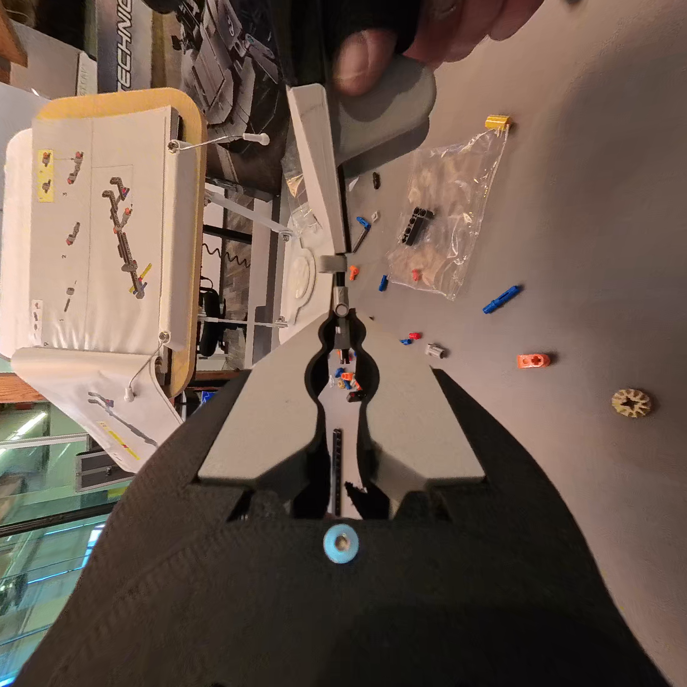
The extra depth of point x=267, y=122 over point x=121, y=298 is 18 cm.
In camera coordinates, point x=263, y=126 has a depth of 49 cm.
Point x=399, y=390 lies at roughly 9 cm from the camera.
The distance of point x=577, y=223 from point x=478, y=421 is about 14 cm.
When point x=577, y=223 and point x=478, y=421 are compared by distance to the camera, the closer is point x=478, y=421.
The depth of point x=639, y=565 is 13 cm.
